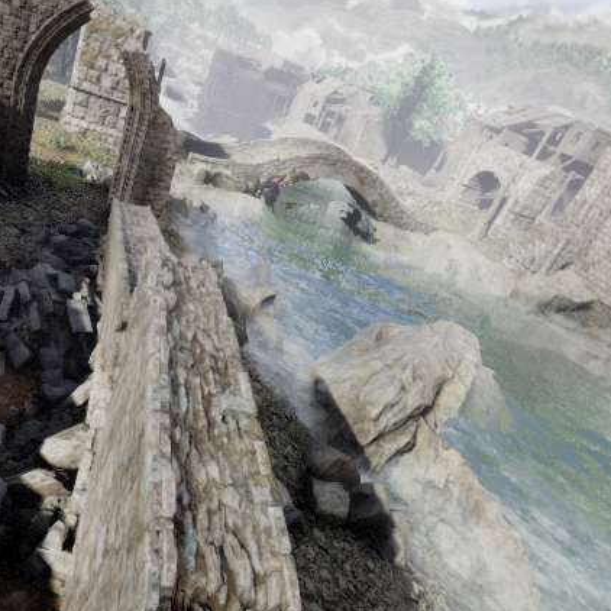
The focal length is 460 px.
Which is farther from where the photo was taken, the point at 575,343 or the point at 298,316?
the point at 575,343

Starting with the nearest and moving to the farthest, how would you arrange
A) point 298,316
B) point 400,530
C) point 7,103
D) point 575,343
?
1. point 400,530
2. point 7,103
3. point 298,316
4. point 575,343

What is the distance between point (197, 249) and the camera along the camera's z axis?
705 inches

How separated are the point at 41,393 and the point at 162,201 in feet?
30.4

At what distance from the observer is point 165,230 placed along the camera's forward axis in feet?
56.6

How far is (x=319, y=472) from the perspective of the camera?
9337mm

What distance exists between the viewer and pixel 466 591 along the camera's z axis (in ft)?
31.0

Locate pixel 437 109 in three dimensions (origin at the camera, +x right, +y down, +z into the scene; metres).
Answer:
(14.93, -22.73, 53.80)

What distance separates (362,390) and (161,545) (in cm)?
900

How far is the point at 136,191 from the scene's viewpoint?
1416 cm

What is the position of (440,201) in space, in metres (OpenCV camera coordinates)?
(11.60, -9.25, 41.72)

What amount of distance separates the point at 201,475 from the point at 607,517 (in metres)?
16.9

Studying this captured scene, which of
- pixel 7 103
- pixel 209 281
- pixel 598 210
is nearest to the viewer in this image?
pixel 209 281

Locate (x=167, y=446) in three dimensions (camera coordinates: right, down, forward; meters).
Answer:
(-0.91, 0.91, 3.01)

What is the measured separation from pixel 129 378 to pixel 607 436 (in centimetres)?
2111

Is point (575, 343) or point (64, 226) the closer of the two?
point (64, 226)

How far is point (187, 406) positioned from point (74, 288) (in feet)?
21.8

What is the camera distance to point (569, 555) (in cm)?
1355

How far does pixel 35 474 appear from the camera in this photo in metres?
4.92

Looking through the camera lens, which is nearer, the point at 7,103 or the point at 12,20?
the point at 12,20

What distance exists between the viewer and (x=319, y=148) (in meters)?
33.0

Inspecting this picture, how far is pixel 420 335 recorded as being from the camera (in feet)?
48.0

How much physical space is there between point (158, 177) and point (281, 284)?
6.66 meters
